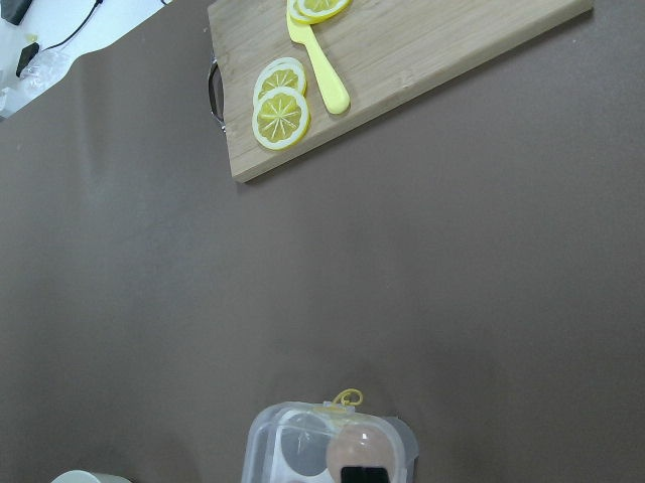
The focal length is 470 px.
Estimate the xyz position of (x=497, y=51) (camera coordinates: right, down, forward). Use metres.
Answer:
(0.136, -0.148, 0.366)

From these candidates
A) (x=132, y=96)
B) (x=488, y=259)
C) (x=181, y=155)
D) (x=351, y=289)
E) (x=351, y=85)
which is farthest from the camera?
(x=132, y=96)

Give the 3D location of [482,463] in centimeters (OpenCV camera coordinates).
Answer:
(10.2, 14.4, 29.8)

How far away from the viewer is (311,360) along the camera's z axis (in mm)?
377

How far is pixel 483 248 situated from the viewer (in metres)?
0.34

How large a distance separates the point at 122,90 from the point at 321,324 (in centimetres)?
44.1

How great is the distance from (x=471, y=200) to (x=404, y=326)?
0.11m

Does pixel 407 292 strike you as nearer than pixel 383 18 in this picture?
Yes

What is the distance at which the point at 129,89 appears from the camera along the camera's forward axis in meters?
0.61

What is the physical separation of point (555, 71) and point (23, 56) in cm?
106.8

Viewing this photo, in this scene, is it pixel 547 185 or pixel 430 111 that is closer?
pixel 547 185

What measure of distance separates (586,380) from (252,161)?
0.32 meters

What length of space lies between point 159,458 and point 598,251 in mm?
397

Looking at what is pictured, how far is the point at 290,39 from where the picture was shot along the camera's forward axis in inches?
18.23

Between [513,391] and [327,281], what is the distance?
0.16 m

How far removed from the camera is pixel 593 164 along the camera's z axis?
0.32 metres

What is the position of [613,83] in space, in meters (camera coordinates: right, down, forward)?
(0.202, -0.110, 0.324)

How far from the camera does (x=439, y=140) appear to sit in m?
0.38

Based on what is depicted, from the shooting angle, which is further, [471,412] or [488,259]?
[488,259]

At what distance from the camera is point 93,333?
0.51m

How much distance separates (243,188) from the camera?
1.520 feet

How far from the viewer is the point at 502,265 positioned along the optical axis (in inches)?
12.85

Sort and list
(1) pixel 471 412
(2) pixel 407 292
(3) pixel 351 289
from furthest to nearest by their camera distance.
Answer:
(3) pixel 351 289
(2) pixel 407 292
(1) pixel 471 412
